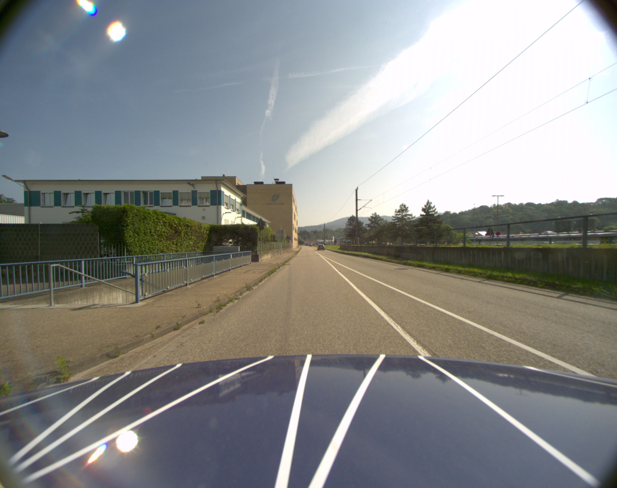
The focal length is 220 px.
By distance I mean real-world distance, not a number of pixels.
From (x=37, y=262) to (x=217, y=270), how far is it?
7767 millimetres

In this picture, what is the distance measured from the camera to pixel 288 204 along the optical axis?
61.1 m

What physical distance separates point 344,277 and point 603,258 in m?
8.09

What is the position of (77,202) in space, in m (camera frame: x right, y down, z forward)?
(-24.55, -4.67, 22.93)

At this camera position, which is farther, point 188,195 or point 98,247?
point 188,195

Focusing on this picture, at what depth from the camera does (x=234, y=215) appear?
88.7 ft

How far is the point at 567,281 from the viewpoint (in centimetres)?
663

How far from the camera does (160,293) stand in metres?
6.31

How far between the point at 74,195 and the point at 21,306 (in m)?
25.1

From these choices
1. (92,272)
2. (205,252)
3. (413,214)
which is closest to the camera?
(92,272)

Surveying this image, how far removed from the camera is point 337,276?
1092 cm

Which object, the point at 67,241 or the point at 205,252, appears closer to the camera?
the point at 67,241

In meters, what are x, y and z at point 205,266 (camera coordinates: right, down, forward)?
(-4.42, 0.83, 9.20)

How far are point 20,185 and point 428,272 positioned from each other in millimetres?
38325

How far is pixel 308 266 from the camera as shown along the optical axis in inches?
643

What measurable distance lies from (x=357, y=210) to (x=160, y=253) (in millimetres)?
28077

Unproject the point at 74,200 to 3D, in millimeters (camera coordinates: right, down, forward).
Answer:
(-24755, -4767, 22817)

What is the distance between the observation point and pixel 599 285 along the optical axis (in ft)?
19.8

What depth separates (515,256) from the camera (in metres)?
8.46

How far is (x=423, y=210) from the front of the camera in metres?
46.4

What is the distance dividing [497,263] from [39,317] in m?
14.8

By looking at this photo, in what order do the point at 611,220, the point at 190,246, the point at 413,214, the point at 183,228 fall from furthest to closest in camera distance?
the point at 413,214, the point at 190,246, the point at 183,228, the point at 611,220

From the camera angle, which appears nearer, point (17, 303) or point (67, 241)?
point (17, 303)
